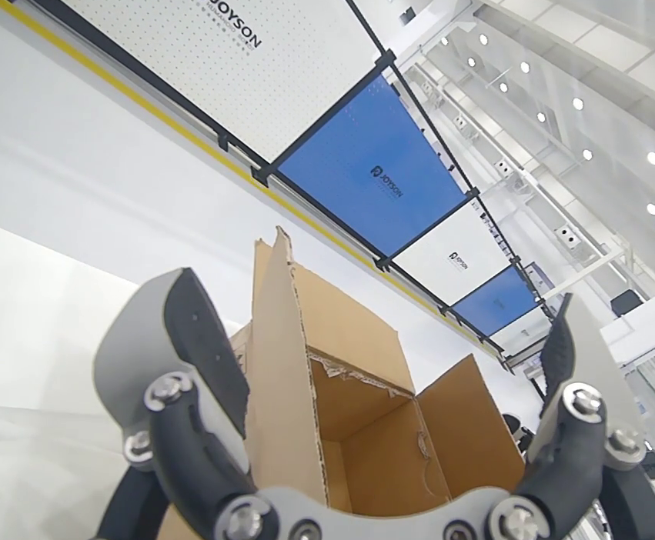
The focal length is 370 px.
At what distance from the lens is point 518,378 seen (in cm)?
543.0

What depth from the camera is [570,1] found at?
655.0 centimetres

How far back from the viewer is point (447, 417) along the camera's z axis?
1.544 ft

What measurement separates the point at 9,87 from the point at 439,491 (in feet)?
5.963

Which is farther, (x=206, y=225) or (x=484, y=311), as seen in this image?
(x=484, y=311)

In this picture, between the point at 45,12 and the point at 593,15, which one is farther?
the point at 593,15

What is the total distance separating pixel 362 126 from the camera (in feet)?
7.952

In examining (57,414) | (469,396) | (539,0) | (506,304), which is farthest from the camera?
(539,0)

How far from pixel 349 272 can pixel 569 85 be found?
25.876 ft

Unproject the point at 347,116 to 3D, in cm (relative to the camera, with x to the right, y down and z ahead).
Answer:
(12.9, -97.8, 236.0)

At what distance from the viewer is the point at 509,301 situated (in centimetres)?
438.8

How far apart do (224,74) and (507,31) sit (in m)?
8.941

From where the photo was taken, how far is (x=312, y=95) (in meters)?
2.237

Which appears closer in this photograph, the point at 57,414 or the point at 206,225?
the point at 57,414

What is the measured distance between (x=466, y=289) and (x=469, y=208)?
3.975ft

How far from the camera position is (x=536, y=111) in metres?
8.071

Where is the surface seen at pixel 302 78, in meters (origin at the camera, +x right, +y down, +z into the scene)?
(-0.141, -1.101, 2.163)

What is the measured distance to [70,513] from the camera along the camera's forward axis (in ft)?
1.012

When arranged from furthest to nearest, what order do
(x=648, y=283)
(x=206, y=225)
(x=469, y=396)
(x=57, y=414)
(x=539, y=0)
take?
1. (x=539, y=0)
2. (x=648, y=283)
3. (x=206, y=225)
4. (x=469, y=396)
5. (x=57, y=414)

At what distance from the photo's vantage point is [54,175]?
4.287 ft

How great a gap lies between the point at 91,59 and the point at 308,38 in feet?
3.470

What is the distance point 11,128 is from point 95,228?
412 mm

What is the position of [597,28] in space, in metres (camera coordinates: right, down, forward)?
(5.279, -4.849, 6.433)
